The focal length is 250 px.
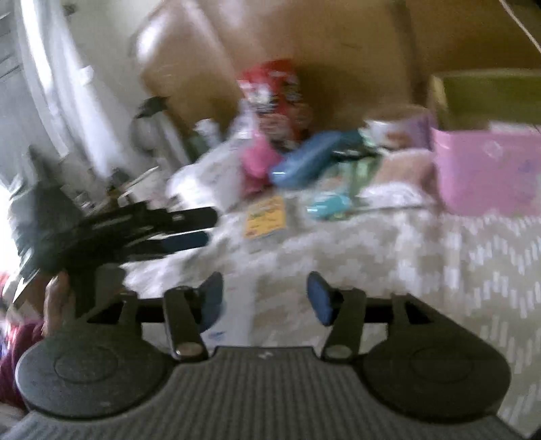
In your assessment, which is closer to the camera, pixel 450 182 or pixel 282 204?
pixel 450 182

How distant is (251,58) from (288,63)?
0.566 ft

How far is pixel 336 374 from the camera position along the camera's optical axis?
4.7 cm

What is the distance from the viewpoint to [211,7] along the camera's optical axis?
499 mm

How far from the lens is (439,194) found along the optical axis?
175mm

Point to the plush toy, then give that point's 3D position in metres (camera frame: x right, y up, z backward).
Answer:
(259, 162), at (-0.009, 0.081, -0.375)

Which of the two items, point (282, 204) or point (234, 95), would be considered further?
point (234, 95)

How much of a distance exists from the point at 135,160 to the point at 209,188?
0.678m

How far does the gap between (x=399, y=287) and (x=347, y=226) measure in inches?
3.21

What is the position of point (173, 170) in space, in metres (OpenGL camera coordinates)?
(-0.213, 0.107, -0.552)

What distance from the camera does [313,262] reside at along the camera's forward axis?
18.7cm

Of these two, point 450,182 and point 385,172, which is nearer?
point 450,182

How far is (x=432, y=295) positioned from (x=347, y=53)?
1.703ft

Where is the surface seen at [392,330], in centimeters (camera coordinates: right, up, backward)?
(3.8, -3.4, -6.2)

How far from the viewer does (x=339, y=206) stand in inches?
9.05

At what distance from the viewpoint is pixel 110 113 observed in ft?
2.643

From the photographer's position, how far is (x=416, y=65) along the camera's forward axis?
1.190 ft

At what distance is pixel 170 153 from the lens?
2.287 feet
